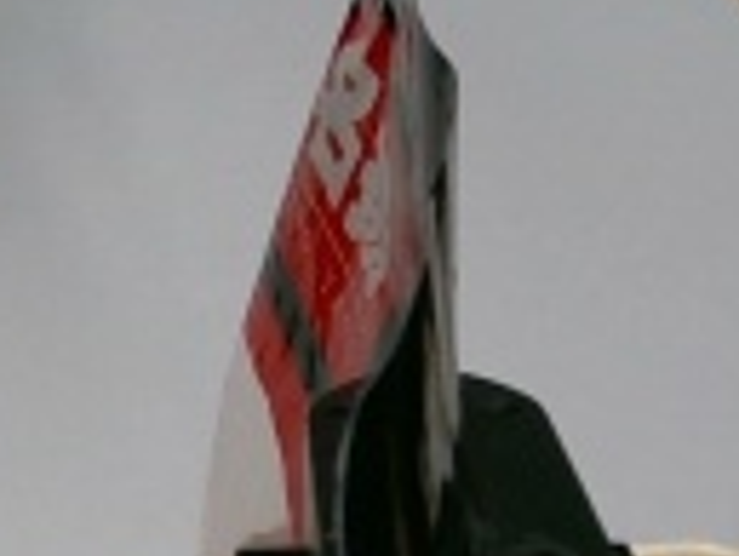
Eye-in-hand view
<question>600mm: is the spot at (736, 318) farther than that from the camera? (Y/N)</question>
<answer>N</answer>
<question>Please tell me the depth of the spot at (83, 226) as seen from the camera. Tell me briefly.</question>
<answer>I'd estimate 381mm.</answer>
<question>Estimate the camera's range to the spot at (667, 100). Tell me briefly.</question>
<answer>Around 496mm.</answer>
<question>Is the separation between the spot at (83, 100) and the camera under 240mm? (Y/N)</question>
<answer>N</answer>
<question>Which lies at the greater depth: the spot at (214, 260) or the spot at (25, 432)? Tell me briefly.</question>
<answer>The spot at (214, 260) is further away.</answer>
